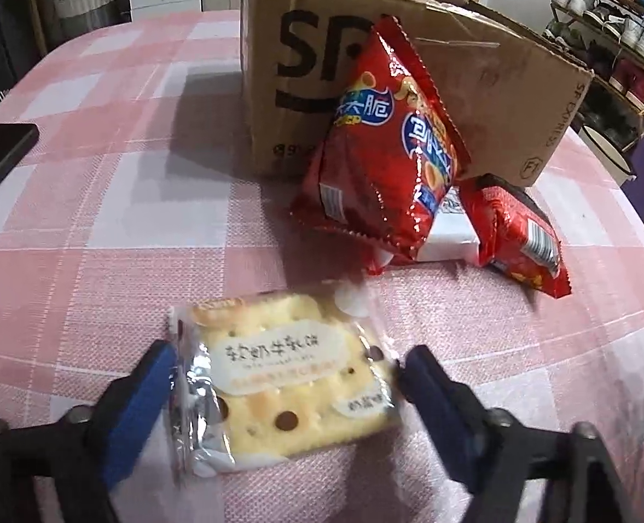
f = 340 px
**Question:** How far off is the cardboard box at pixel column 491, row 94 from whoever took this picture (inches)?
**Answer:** It's roughly 6.8 inches from the lens.

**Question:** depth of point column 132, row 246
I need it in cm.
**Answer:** 16.7 centimetres from the camera.

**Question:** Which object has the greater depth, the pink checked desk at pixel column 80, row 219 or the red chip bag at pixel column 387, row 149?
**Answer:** Farther: the pink checked desk

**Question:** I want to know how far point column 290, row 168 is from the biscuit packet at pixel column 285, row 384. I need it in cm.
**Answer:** About 13.1 centimetres.

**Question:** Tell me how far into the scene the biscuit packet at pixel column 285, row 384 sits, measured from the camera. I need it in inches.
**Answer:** Close to 5.0 inches.

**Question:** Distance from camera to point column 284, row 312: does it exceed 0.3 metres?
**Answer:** no

